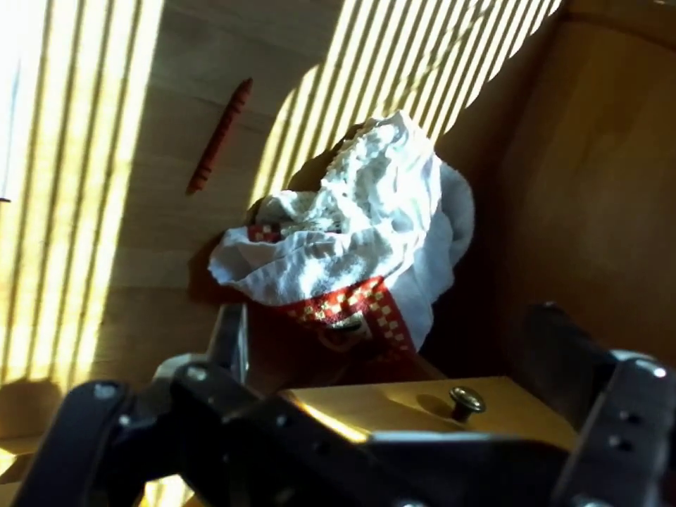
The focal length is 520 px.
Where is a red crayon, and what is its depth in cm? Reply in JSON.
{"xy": [241, 94], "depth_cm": 35.8}
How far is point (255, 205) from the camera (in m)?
0.406
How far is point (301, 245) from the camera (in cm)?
40.0
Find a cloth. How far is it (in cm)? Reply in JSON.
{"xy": [345, 255], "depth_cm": 40.1}
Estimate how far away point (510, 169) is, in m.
0.528
